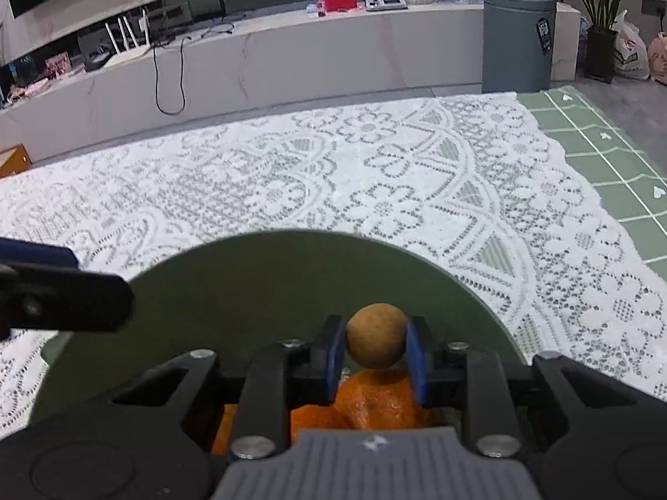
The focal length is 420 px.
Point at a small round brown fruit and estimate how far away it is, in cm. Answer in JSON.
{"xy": [376, 334], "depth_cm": 13.8}
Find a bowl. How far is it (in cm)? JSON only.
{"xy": [249, 281], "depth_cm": 19.7}
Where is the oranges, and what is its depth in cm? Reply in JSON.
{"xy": [378, 401], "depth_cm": 16.2}
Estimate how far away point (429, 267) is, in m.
0.168
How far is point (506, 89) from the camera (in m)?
1.333
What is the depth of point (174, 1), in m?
1.420
